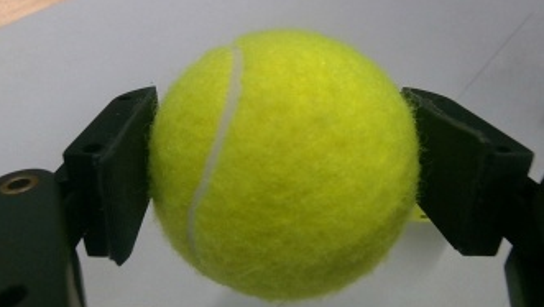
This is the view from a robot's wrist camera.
Input: How far away from the viewer does the spot at pixel (221, 192) sit? Give it in cm.
Output: Approximately 7.7 cm
Input: how far away is the spot at pixel (125, 43) from the camera in this shot
Give it in cm.
Output: Approximately 28.0 cm
Input: Need depth of the spot at pixel (337, 212) from the camera. Give it in cm.
Output: Approximately 7.6 cm
Input: Depth of the spot at pixel (508, 163) from the viewer? Give it in cm.
Output: Approximately 7.8 cm
